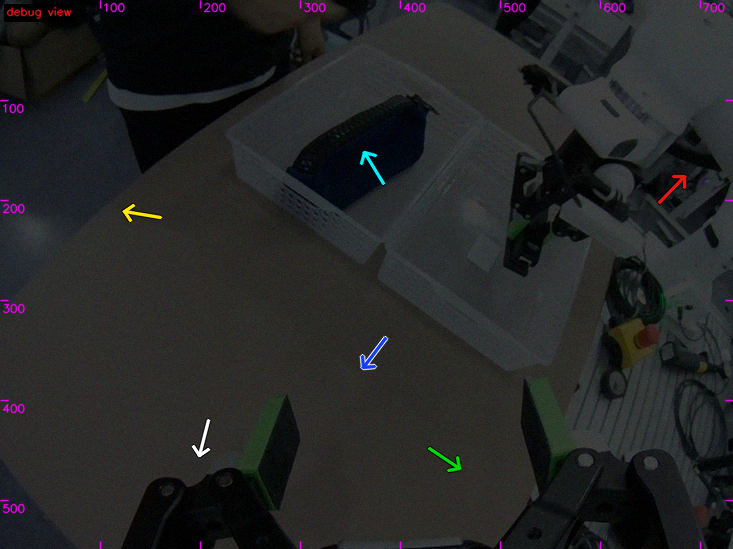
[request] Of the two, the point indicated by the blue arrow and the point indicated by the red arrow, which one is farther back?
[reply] The point indicated by the red arrow.
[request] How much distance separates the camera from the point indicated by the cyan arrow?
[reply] 473 mm.
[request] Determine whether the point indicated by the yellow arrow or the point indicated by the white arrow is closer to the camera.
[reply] The point indicated by the white arrow.
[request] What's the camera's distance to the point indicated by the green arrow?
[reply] 404 mm.
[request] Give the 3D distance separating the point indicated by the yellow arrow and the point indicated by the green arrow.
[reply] 477 mm.
